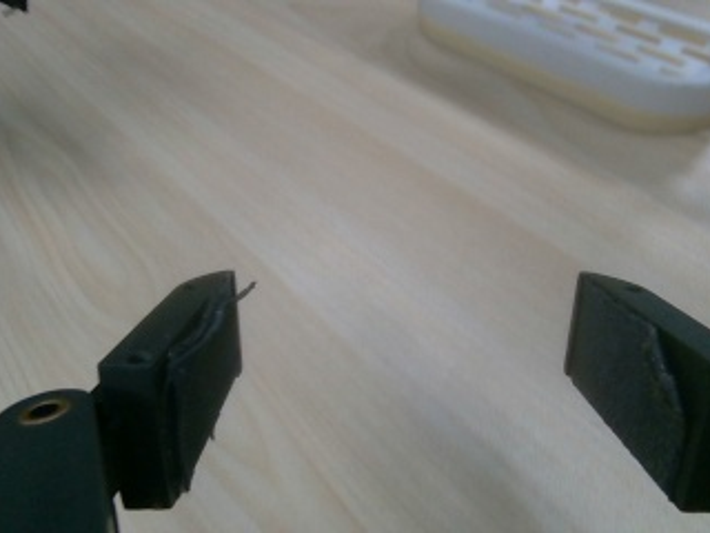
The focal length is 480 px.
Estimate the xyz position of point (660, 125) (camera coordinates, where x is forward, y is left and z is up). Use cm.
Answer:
(19.8, -12.7, 5.8)

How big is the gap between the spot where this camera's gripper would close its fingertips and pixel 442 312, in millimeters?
64

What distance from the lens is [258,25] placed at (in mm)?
298

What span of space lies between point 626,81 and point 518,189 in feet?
0.20

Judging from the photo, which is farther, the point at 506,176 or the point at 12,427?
the point at 506,176

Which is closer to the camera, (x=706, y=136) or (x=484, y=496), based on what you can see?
(x=484, y=496)

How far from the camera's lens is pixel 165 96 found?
26.9 centimetres

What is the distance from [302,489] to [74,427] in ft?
0.33

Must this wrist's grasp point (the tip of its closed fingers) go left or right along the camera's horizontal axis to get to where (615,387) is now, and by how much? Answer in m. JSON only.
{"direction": "right", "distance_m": 0.036}

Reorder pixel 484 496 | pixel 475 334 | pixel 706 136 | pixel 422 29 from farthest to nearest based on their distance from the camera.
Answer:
1. pixel 422 29
2. pixel 706 136
3. pixel 475 334
4. pixel 484 496

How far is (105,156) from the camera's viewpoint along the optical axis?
247mm

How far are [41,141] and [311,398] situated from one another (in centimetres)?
21.9

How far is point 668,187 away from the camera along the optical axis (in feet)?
0.61

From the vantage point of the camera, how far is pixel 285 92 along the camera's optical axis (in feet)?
0.84

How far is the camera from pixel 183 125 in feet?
0.83

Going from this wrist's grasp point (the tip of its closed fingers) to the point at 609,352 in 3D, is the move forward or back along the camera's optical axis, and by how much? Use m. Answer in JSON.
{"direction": "back", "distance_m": 0.026}

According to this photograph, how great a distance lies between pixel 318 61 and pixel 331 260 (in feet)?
0.45

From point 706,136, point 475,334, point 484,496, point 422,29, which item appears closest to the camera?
point 484,496

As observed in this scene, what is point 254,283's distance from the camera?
0.18 meters

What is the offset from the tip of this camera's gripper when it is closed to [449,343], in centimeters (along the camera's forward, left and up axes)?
(5.2, -2.3, -2.0)

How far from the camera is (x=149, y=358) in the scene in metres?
0.07

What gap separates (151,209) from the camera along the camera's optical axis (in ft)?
0.72

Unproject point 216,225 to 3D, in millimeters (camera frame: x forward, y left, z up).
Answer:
(210, 60, 18)

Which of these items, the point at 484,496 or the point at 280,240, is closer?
the point at 484,496

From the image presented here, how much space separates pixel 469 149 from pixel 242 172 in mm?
104

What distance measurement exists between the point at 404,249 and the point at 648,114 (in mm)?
116

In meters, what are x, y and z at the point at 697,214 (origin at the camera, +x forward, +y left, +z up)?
(0.179, -0.129, 0.020)
